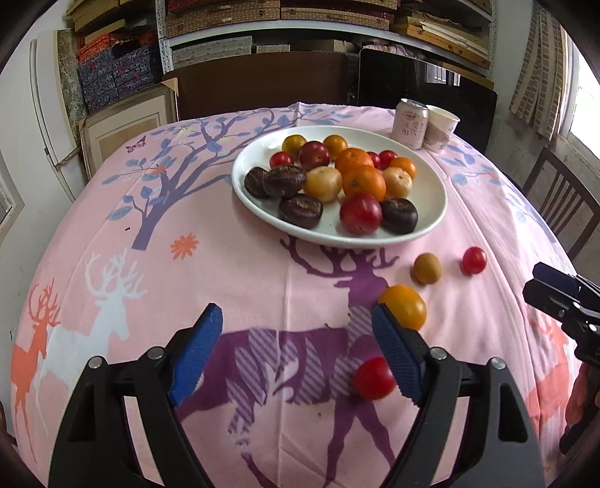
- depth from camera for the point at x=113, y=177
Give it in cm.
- 31.2 centimetres.
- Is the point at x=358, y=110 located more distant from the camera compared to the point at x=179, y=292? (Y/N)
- Y.
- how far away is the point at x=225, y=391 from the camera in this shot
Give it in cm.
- 13.2 centimetres.
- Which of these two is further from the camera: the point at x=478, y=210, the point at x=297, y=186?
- The point at x=478, y=210.
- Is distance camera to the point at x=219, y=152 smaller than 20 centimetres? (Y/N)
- N.
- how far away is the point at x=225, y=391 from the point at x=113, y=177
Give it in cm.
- 41.1 centimetres.
